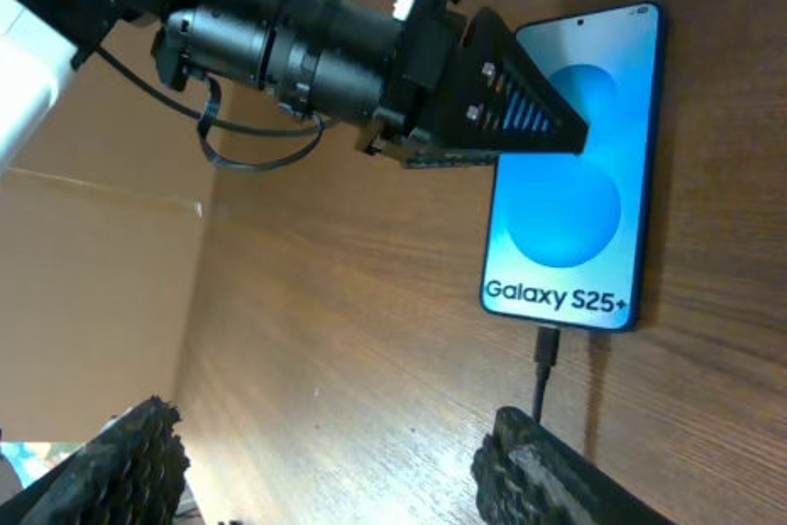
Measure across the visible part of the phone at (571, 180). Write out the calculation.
True size ≈ 16.2 cm
Opposite edges: (558, 324), (588, 13)
Apparent size = √((588 - 558)² + (324 - 13)²) = 312 px
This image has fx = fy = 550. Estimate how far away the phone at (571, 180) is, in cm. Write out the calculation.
Depth = focal length × true size / apparent size = 550 × 16.2 / 312 = 28.6 cm
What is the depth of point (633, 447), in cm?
24.1
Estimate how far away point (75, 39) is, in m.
0.220
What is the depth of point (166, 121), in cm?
87.7
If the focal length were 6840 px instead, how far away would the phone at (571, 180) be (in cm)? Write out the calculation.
Depth = focal length × true size / apparent size = 6840 × 16.2 / 312 = 355.2 cm
